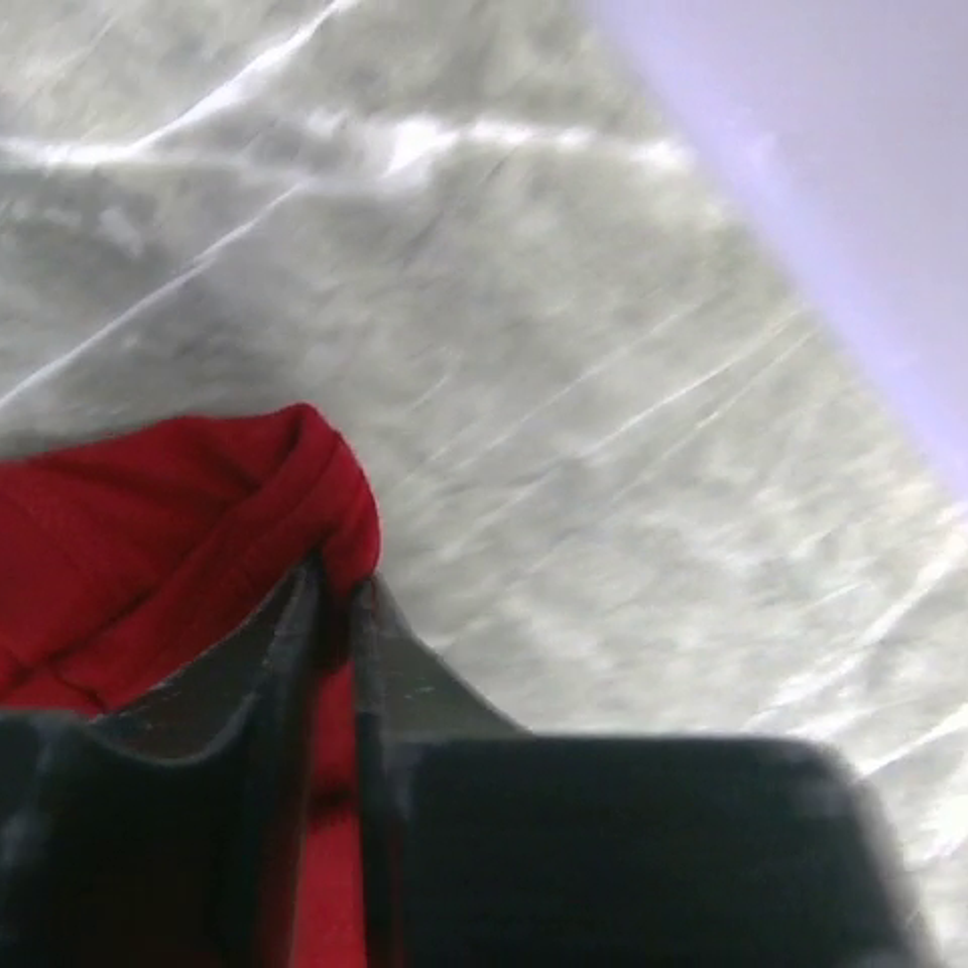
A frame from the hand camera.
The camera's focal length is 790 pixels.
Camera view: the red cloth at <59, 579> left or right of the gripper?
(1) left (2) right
1
